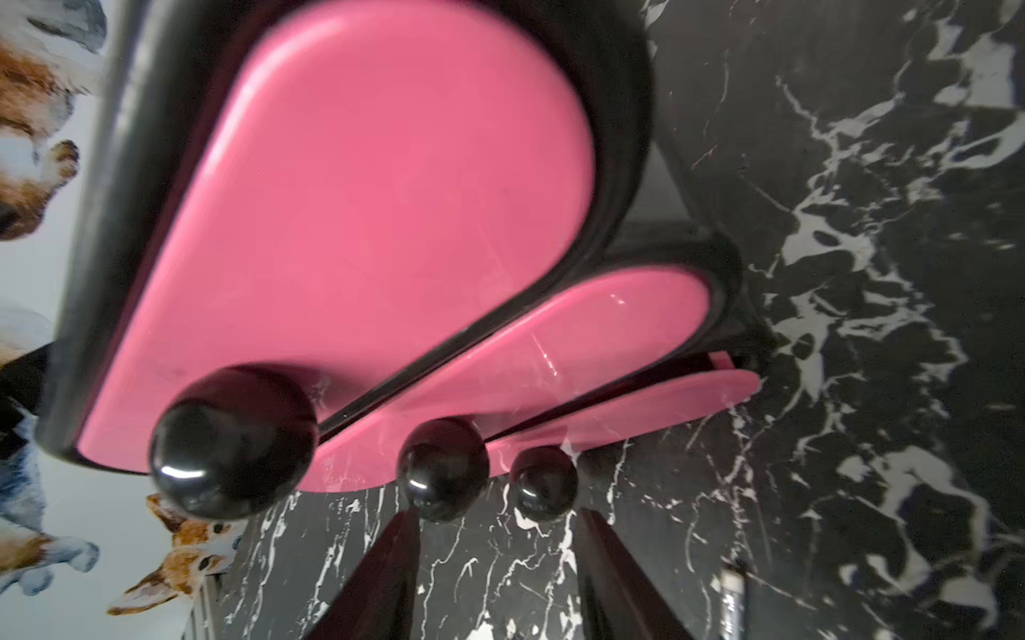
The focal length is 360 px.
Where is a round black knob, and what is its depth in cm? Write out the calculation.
Location: (233, 445)
Endpoints: (193, 384), (273, 503)
Size in the image = √((273 - 193)² + (503 - 384)²) = 143 px
Physical size ≈ 2.7 cm
Depth = focal length × physical size / size in the image = 360 × 2.7 / 143 = 6.8 cm
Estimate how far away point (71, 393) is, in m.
0.079
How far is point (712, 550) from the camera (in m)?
0.139
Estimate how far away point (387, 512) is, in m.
0.274
